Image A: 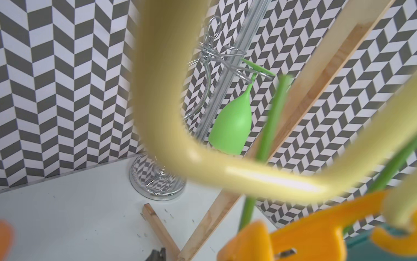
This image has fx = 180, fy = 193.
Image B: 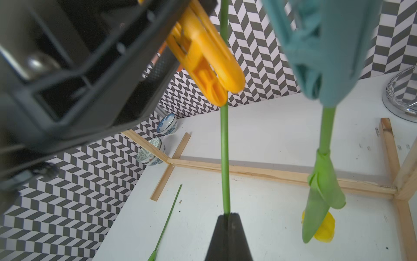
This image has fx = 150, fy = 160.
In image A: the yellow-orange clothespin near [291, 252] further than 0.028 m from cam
Yes.
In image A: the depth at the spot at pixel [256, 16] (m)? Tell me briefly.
Roughly 0.508 m.
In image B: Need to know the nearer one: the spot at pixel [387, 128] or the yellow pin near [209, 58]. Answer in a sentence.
The yellow pin near [209, 58] is closer.
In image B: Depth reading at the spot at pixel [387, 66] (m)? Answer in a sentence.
That's 0.334 m.
